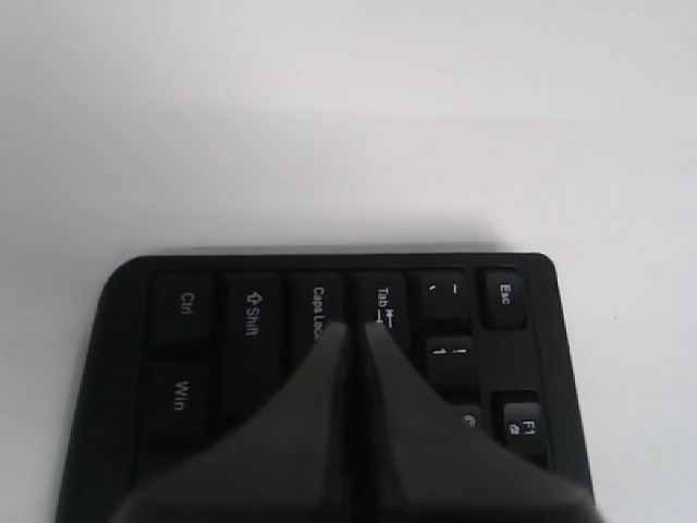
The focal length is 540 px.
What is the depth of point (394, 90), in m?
0.21
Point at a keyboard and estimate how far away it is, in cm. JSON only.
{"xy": [199, 337], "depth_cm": 15.0}
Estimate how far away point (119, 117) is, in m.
0.19
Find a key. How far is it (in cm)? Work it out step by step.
Position in the image: (253, 369)
Endpoints: (224, 346), (279, 348)
Apparent span = √((279 - 224)² + (348 - 346)²) = 55 px
Real span ≈ 1.5 cm
Depth = focal length × real span / apparent span = 540 × 1.5 / 55 = 14.7 cm
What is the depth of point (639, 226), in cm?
20.8
